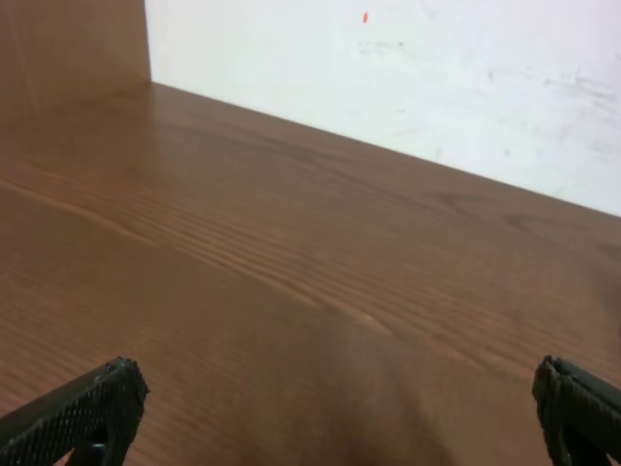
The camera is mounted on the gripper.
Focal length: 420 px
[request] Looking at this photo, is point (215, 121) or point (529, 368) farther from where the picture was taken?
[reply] point (215, 121)
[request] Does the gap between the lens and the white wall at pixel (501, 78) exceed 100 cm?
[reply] No.
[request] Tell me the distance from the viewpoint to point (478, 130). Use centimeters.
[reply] 55.1
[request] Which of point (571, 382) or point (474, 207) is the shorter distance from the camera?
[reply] point (571, 382)
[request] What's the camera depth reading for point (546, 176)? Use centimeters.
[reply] 54.5
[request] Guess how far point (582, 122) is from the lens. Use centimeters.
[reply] 49.6
